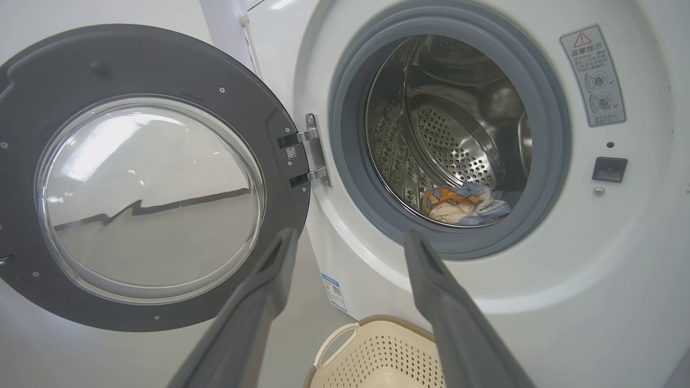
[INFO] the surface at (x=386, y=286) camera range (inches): 19.5
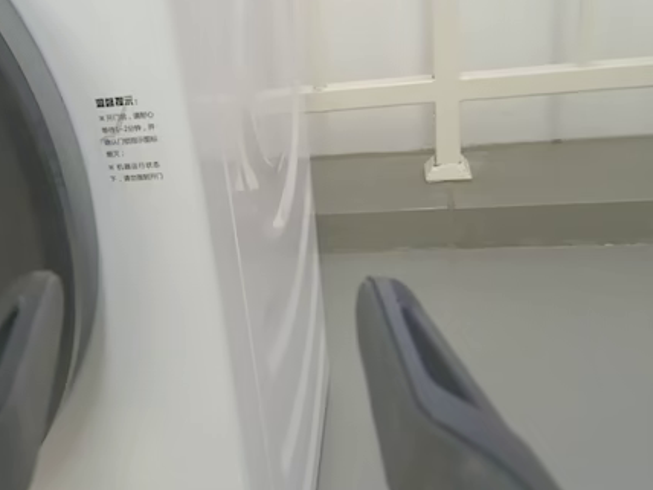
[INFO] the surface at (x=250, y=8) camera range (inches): 20.1
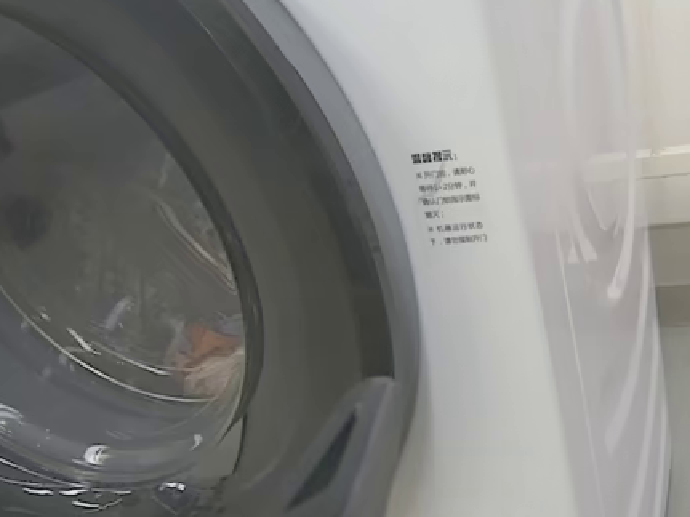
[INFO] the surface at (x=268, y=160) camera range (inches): 14.0
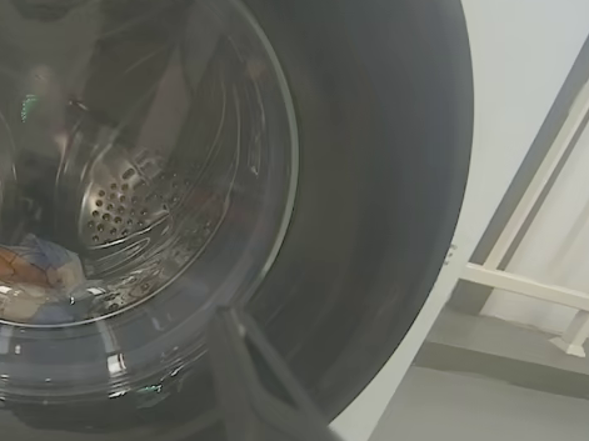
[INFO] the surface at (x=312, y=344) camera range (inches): 16.3
